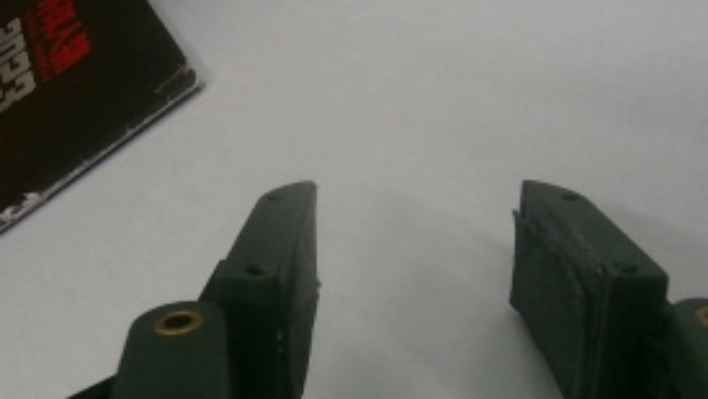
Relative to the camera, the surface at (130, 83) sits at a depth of 0.207 meters.
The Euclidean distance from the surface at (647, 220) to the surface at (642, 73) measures 0.041 meters.
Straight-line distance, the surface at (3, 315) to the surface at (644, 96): 0.185 meters.
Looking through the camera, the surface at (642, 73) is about 0.132 meters away.
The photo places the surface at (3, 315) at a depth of 0.167 meters.
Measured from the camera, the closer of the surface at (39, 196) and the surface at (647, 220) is the surface at (647, 220).
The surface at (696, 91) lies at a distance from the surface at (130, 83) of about 0.181 meters.
